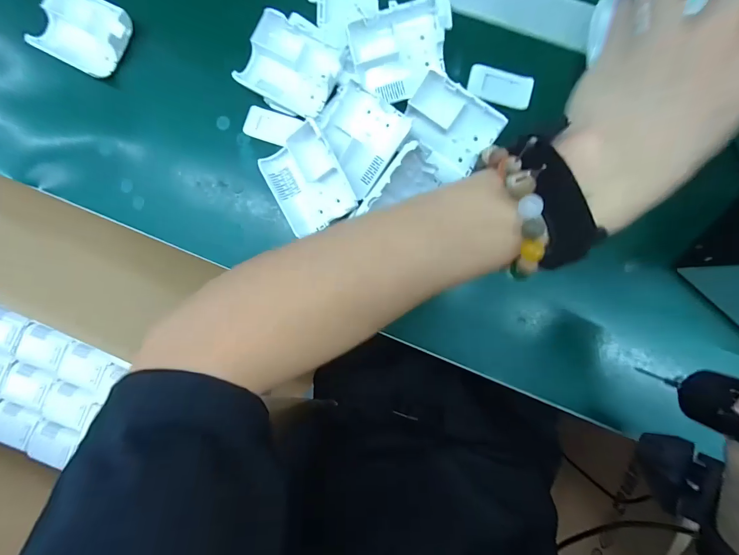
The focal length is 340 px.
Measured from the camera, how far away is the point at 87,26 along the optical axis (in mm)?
336

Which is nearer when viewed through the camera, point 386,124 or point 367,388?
point 386,124

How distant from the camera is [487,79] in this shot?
301mm

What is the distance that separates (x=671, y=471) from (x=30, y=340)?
866mm

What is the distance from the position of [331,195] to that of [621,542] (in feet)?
2.428

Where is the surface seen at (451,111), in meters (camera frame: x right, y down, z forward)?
(0.069, -0.140, 0.288)

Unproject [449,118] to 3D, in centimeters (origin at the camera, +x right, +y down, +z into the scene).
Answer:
(6.8, -13.5, 29.0)

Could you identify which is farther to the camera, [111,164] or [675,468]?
[111,164]

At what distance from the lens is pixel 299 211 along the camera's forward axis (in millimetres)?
311

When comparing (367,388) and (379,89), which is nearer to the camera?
(379,89)

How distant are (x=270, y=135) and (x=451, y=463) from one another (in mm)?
351

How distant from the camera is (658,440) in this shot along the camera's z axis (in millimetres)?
247

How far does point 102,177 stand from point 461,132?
13.59 inches

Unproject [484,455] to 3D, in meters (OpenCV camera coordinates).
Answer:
(0.110, 0.170, 0.326)

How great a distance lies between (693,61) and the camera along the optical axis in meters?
0.162

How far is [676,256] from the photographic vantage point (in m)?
0.284

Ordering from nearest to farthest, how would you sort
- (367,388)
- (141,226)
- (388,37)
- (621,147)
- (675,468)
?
(621,147) < (675,468) < (388,37) < (141,226) < (367,388)

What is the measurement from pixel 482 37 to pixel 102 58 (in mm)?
364

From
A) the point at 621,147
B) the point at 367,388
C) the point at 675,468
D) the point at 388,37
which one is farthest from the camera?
the point at 367,388

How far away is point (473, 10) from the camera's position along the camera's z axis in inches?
12.20

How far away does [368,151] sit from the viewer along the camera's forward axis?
303 mm

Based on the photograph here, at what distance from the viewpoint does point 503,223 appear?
0.520 ft

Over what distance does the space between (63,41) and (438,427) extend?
21.00 inches
